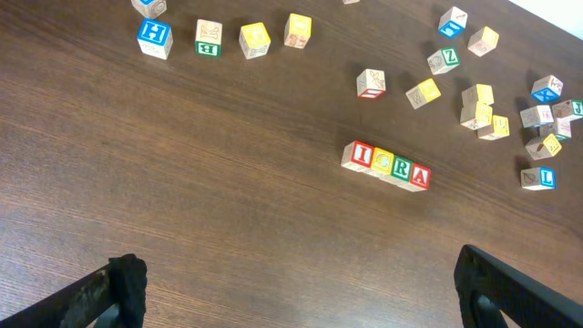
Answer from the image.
Treated as a south-up map, would the plain wooden block at [371, 87] lie to the south of the yellow block at [256, 35]?
Options: no | yes
no
Explaining to a person looking back at the camera: is the yellow block at [256, 35] on their right or left relative to the cube at [483, 45]?
Options: right | left
right
With a horizontal ruler's zero at the left edge of the photo, which has the smaller reading, the yellow block at [256, 35] or the cube at [483, 45]?
Options: the yellow block | the cube
the yellow block
